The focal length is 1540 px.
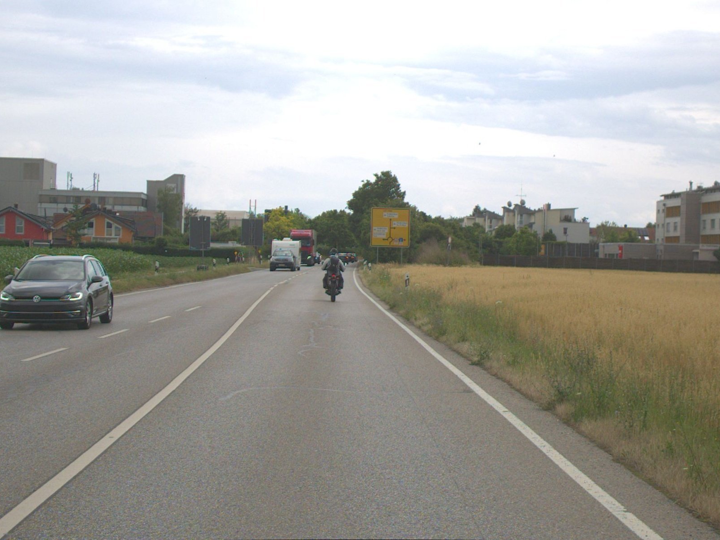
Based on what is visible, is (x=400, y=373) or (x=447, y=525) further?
(x=400, y=373)

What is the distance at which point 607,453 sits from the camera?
12714 mm

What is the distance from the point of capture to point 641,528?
9086mm

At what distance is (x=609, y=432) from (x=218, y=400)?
4.87m

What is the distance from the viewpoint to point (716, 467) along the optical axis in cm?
1085

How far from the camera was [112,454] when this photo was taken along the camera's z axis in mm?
11782

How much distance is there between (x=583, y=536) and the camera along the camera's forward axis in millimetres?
8768

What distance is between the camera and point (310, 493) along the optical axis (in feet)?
33.3

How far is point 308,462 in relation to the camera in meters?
11.7

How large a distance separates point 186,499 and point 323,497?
0.89 m

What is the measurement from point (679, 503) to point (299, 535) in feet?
9.22

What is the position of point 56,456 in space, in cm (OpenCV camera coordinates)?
(-229, 139, 1162)

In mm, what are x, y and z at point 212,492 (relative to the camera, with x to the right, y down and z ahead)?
(-967, 1453, 10112)

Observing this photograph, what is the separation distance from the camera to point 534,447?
1308 centimetres

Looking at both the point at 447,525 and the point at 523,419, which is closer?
the point at 447,525

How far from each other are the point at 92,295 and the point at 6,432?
57.9 ft

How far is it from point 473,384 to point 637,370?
266 centimetres

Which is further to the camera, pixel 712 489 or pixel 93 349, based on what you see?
pixel 93 349

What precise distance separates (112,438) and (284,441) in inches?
56.6

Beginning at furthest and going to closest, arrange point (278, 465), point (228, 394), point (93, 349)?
1. point (93, 349)
2. point (228, 394)
3. point (278, 465)

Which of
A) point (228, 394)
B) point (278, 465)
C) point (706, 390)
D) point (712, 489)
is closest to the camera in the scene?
point (712, 489)

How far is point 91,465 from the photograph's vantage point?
11.3m

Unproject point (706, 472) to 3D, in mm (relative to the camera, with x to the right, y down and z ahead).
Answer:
(2401, 1392, 10695)
